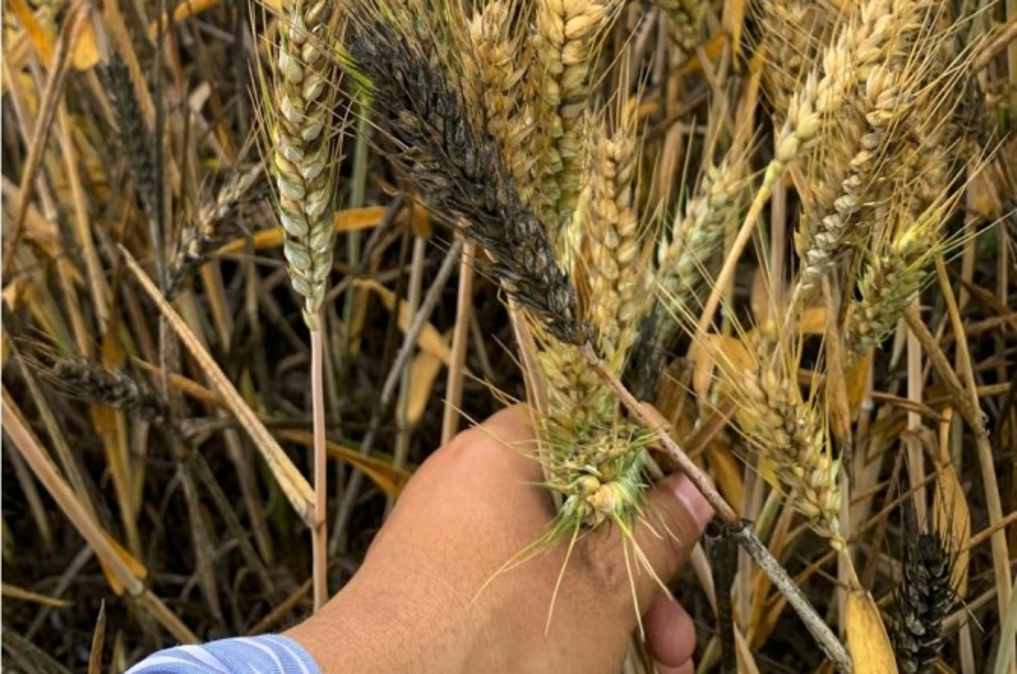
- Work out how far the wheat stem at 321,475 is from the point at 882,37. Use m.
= 0.182
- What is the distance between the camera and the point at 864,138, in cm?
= 41.4
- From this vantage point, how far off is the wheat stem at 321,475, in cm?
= 44.6
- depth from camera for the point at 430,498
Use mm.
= 493
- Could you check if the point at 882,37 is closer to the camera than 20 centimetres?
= no
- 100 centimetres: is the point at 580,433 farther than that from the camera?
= no
